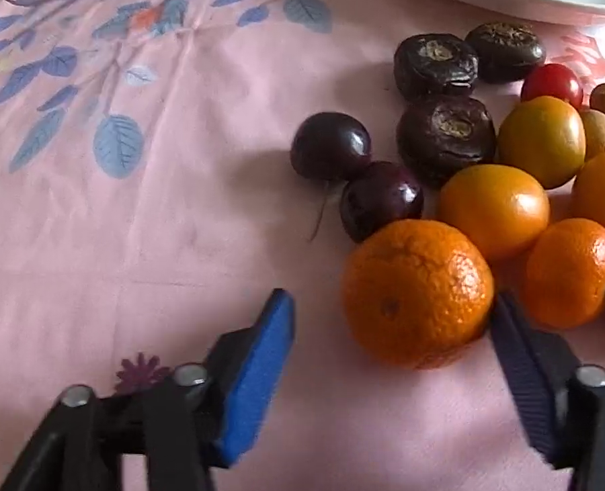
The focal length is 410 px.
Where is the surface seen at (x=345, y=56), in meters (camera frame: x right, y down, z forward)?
(0.019, -0.096, 0.194)

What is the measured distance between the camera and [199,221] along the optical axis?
0.536 ft

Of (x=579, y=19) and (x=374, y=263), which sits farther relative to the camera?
(x=579, y=19)

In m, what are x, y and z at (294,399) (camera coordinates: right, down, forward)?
(-0.004, 0.050, 0.129)

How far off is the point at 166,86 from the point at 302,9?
91 mm

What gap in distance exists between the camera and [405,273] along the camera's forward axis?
0.107m

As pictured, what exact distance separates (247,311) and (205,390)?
6.6 cm

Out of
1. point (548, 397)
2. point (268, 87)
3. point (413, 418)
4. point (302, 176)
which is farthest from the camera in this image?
point (268, 87)

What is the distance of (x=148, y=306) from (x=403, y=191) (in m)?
0.104

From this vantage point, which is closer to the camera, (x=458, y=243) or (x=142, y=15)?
(x=458, y=243)

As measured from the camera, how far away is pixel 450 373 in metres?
0.125

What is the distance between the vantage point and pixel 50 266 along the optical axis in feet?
0.531

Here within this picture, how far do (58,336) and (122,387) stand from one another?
3.8 cm

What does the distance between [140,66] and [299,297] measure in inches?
6.40

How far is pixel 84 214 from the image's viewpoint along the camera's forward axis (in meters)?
0.171

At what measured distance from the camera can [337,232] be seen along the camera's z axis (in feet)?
0.505

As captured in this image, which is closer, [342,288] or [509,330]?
[509,330]

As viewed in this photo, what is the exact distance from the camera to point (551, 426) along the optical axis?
6.4cm

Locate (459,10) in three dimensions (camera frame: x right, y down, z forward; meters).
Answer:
(0.088, -0.138, 0.201)

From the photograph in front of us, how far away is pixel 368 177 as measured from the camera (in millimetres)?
138

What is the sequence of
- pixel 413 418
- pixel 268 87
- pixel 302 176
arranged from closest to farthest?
1. pixel 413 418
2. pixel 302 176
3. pixel 268 87

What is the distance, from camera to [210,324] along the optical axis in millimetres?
145

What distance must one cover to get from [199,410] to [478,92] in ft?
0.580
